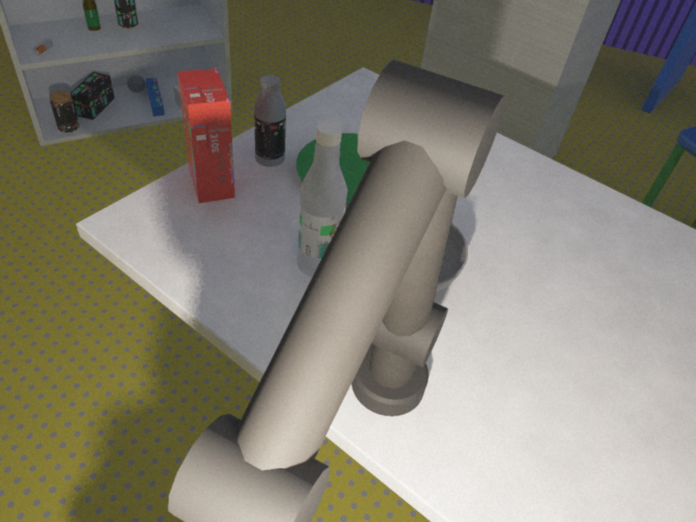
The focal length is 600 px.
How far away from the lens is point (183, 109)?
0.892 m

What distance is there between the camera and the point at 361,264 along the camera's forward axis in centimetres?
36.6

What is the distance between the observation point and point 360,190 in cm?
38.3

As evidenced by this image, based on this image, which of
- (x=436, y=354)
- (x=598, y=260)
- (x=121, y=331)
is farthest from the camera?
(x=121, y=331)

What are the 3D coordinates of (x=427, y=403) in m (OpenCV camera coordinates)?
(0.096, 0.172, 0.731)

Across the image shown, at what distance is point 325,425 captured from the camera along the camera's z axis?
37.2 cm

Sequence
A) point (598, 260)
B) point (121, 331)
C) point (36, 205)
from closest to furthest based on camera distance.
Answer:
point (598, 260), point (121, 331), point (36, 205)

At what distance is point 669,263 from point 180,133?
171.8 centimetres

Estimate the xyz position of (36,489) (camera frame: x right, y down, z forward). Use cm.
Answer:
(-65.4, 48.0, 127.1)

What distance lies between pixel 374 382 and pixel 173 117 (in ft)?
5.834

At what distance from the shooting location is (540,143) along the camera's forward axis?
6.650ft

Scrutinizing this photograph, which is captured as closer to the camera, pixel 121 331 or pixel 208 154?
pixel 208 154

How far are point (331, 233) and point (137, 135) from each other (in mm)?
1586

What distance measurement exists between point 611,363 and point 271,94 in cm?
62.4

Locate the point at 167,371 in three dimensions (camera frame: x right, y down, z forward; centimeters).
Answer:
(-44.7, 27.2, 149.7)

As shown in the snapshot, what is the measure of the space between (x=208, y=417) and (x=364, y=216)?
1.172 meters

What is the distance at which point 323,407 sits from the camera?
0.365 m

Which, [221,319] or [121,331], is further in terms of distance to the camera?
[121,331]

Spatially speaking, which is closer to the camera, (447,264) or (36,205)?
(447,264)

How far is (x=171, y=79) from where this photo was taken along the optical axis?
2389 millimetres

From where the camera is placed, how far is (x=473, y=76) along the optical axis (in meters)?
1.972

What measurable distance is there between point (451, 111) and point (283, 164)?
68.8 centimetres

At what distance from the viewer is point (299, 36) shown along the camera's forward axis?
2.778 m
